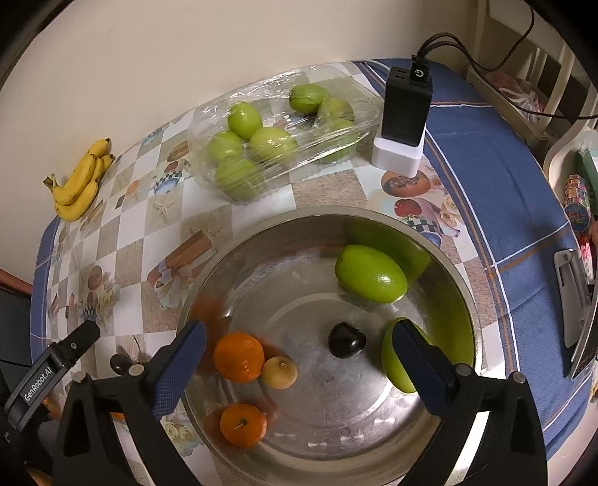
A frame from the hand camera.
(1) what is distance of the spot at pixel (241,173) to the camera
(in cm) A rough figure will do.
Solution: The camera is 20 cm from the spot at pixel (241,173).
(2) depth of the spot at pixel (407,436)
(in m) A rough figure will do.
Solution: The camera is 0.13 m from the spot at pixel (407,436).
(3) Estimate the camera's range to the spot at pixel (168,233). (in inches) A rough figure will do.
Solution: It's roughly 9 in from the lens.
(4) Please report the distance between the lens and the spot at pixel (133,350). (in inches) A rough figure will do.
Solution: That's 8 in.
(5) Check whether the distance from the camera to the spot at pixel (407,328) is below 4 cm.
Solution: Nope
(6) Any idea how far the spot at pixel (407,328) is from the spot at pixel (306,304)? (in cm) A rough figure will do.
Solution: That's roughly 10 cm.
